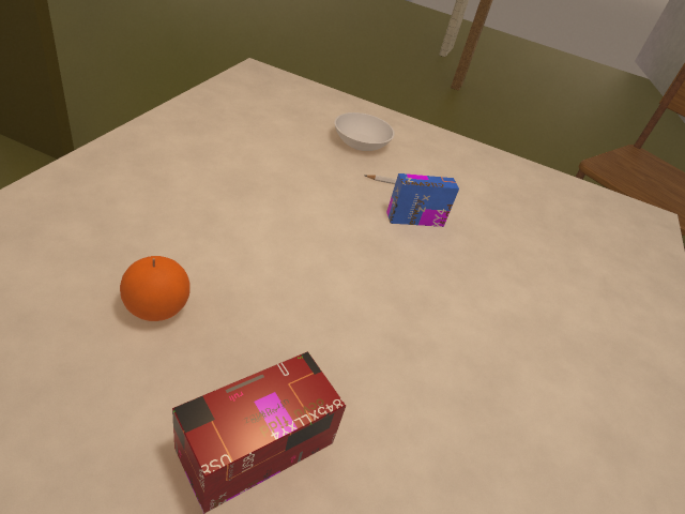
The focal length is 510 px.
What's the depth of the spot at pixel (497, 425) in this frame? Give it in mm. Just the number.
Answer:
527
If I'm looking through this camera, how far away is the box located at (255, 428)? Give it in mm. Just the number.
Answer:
403
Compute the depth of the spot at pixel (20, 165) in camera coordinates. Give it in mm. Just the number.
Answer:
1976
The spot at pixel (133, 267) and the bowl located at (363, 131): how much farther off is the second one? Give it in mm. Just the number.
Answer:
416
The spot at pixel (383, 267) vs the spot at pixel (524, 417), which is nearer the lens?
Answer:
spot at pixel (524, 417)
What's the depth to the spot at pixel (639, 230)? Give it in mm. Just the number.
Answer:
870
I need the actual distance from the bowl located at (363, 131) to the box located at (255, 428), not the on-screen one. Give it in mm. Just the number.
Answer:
651
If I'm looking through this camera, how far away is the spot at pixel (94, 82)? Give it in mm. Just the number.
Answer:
2554
